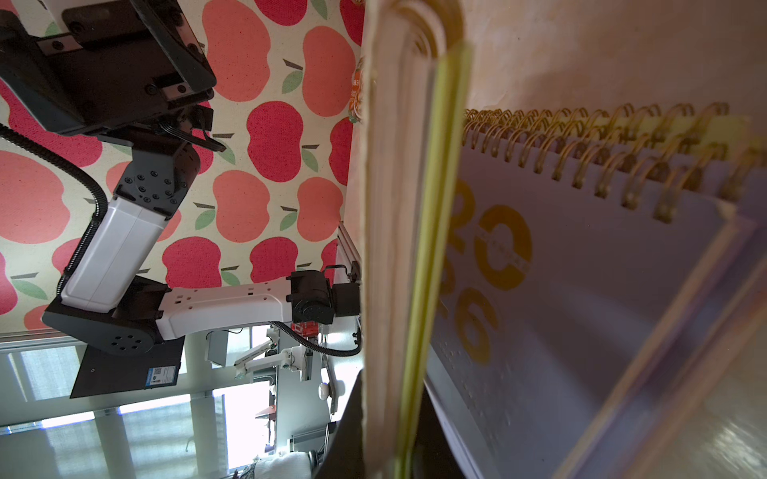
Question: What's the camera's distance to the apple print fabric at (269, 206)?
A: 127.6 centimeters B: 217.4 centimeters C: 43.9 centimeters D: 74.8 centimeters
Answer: D: 74.8 centimeters

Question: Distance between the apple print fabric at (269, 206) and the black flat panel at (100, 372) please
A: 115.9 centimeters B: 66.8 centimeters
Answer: B: 66.8 centimeters

